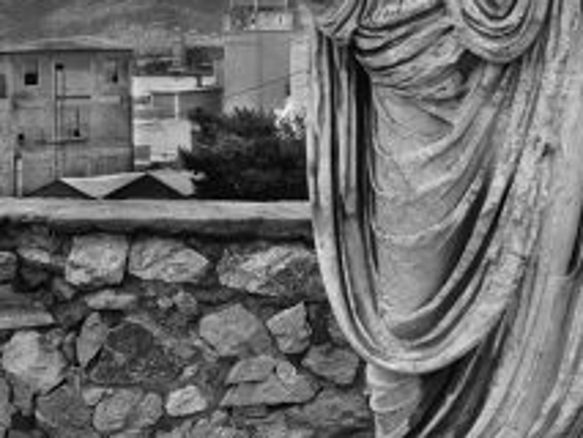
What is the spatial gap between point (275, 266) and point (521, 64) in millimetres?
1434

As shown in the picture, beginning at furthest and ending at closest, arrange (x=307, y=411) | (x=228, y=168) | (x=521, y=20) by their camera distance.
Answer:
1. (x=228, y=168)
2. (x=307, y=411)
3. (x=521, y=20)

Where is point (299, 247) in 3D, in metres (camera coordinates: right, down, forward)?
(0.01, 0.08, 4.28)

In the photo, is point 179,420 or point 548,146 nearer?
point 548,146

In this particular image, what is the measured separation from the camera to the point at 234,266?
4331 millimetres

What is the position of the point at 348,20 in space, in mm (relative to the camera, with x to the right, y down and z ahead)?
(106, -403, 3110)

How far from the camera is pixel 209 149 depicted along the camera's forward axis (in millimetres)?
32417

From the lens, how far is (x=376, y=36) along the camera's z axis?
3082 millimetres

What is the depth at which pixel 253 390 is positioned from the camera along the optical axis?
14.4 ft

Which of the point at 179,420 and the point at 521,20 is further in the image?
the point at 179,420

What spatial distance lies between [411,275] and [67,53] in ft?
180

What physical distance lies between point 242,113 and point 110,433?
36.5m

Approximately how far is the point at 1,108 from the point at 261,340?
4921 cm

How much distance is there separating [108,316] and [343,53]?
152cm

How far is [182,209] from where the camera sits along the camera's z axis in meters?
4.40

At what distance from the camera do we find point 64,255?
4378 millimetres

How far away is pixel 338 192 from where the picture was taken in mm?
3217

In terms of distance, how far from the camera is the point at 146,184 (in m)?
25.3

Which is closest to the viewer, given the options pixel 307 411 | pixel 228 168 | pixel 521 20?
pixel 521 20

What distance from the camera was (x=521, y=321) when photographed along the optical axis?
3059 mm

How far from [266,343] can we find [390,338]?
49.2 inches

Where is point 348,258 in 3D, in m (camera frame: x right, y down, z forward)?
(0.11, 0.08, 3.23)

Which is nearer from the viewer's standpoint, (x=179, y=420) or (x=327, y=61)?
(x=327, y=61)
